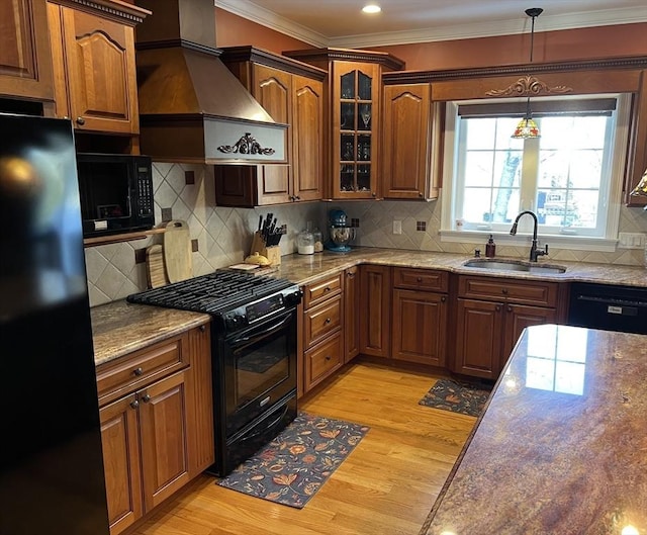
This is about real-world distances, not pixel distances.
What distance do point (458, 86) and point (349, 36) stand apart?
1.08m

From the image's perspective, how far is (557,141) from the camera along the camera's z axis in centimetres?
414

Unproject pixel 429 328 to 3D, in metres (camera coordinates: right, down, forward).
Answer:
(0.79, 0.45, 4.08)

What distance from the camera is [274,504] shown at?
2.59 metres

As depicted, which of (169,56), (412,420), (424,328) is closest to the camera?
(169,56)

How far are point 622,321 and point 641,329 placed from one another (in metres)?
0.12

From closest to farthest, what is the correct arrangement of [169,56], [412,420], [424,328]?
[169,56], [412,420], [424,328]

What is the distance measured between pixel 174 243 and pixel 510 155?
2694 mm

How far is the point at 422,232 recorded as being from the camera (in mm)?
4609

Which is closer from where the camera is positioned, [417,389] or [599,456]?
[599,456]

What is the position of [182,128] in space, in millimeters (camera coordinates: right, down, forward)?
(-672, -660, 2602)

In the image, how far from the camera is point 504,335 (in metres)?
3.81

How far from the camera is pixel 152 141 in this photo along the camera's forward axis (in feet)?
8.76

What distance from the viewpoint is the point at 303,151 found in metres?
3.91

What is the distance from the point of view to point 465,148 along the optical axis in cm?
442

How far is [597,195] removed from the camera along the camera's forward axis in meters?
4.08

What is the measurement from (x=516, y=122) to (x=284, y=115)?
72.5 inches

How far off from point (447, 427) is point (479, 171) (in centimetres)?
212

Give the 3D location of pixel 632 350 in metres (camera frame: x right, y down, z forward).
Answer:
(1.19, 0.32, 2.11)

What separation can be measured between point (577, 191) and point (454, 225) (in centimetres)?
95

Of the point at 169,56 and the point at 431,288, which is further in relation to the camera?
the point at 431,288

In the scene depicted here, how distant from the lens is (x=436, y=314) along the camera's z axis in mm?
4031

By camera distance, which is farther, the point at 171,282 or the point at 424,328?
the point at 424,328
